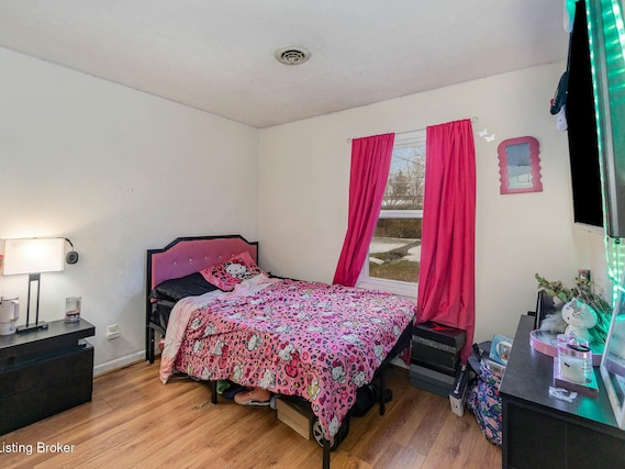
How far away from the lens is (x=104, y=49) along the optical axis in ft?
6.77

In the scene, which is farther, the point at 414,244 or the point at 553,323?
the point at 414,244

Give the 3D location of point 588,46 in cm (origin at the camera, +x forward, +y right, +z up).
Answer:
(118, 104, 71)

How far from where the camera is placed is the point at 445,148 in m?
2.61

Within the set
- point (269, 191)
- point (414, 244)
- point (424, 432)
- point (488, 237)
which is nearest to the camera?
point (424, 432)

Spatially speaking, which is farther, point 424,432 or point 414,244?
point 414,244

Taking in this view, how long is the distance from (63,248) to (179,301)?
0.92m

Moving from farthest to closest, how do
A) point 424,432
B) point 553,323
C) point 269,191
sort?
1. point 269,191
2. point 424,432
3. point 553,323

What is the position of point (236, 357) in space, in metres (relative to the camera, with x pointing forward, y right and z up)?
(2.01, -0.51, -0.82)

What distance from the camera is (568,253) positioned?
2207 mm

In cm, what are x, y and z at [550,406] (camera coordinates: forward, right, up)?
(102, 78, -56)

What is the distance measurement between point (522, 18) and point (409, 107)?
1.12m

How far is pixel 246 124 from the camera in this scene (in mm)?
3768

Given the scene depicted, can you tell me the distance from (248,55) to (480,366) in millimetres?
2692

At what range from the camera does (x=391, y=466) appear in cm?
172

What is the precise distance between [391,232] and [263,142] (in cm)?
206

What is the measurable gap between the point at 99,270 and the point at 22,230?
604mm

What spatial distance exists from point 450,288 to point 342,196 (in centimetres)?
139

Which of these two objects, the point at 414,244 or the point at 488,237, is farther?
the point at 414,244

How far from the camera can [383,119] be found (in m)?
3.00

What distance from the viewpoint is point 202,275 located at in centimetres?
301

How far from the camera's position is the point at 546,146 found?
7.46 feet

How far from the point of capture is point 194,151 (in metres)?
3.22
